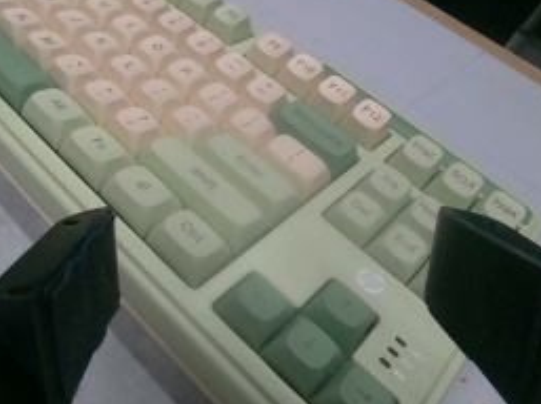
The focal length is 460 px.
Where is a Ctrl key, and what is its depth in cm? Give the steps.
Position in the image: (186, 243)
Endpoints: (164, 221), (213, 270)
Apparent size = √((213 - 164)² + (270 - 221)²) = 69 px
Real size ≈ 2.2 cm
Depth = focal length × real size / apparent size = 460 × 2.2 / 69 = 14.7 cm
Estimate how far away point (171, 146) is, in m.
0.163
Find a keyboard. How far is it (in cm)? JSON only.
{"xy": [150, 110], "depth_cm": 17.7}
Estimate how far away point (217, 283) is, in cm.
14.2
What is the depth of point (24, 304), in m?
0.064
